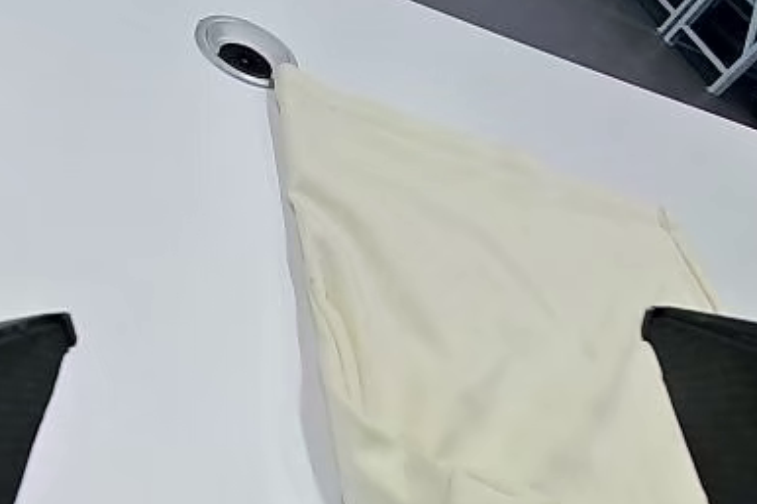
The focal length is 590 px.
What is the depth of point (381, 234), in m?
0.31
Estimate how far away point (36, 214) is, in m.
0.23
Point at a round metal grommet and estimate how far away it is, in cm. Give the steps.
Location: (250, 53)
Opposite edges: (201, 21), (276, 71)
Size in pixels = sqrt((276 - 201)**2 + (71 - 21)**2) = 90 px
True size ~ 5.1 cm
Depth = focal length * true size / size in pixels = 590 * 5.1 / 90 = 33.4 cm
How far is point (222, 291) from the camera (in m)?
0.24
